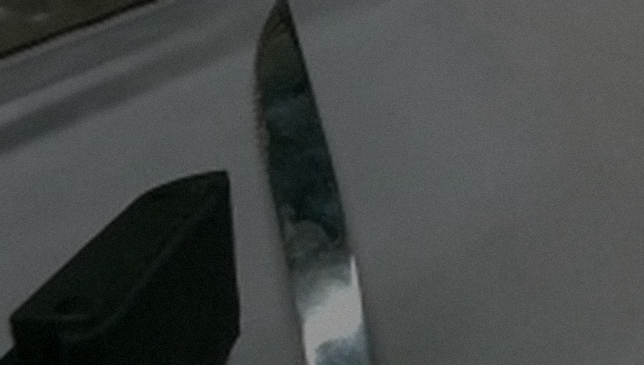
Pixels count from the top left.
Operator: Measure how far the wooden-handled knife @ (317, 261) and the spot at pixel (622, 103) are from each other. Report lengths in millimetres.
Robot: Just about 92mm.
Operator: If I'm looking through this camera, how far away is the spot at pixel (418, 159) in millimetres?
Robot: It's about 174mm away.
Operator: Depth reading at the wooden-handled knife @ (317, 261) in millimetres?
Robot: I'd estimate 159mm.
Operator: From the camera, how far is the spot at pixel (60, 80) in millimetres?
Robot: The camera is 185mm from the spot at pixel (60, 80).
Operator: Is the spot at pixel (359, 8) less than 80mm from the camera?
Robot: no
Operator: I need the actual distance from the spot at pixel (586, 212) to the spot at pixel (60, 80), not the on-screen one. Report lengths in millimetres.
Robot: I'd say 132mm.
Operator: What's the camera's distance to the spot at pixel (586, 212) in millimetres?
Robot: I'd say 166mm.
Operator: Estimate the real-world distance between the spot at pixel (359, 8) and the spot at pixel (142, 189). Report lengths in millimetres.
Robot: Around 75mm, point to point.
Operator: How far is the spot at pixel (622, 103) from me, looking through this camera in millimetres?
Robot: About 181mm from the camera.
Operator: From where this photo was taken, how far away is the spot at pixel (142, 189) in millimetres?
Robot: The depth is 171mm.
